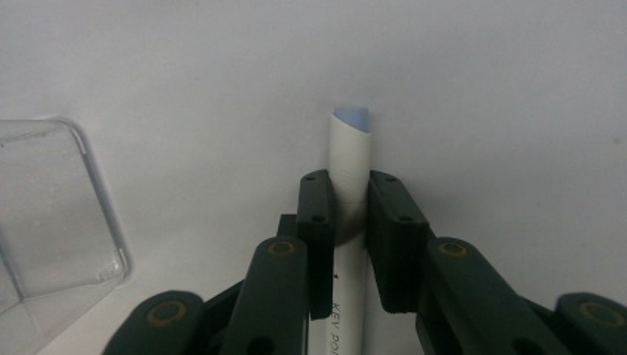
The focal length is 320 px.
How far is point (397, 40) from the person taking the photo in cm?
9.7

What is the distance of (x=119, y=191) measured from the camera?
4.35 inches

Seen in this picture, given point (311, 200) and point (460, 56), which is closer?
point (311, 200)

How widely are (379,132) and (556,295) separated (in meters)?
0.08

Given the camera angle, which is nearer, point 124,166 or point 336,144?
point 336,144

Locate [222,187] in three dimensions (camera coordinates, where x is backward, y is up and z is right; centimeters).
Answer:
(-10.8, -0.3, -3.1)

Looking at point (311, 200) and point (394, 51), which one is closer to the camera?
point (311, 200)

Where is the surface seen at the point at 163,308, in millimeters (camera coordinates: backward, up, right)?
(-53, -22, -25)

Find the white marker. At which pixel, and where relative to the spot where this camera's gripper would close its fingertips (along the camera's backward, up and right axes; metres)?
(348, 159), offset (0.027, 0.011, 0.000)

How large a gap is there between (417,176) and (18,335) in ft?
0.53

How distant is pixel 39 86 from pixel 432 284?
0.13 metres

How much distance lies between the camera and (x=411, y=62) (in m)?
0.10

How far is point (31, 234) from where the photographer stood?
11.6 cm

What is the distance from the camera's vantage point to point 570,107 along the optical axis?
0.10 metres

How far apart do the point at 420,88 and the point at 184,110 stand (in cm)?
7.5

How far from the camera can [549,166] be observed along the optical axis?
10.2cm

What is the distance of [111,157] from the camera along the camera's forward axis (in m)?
0.11

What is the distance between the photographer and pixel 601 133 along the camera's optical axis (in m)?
0.10
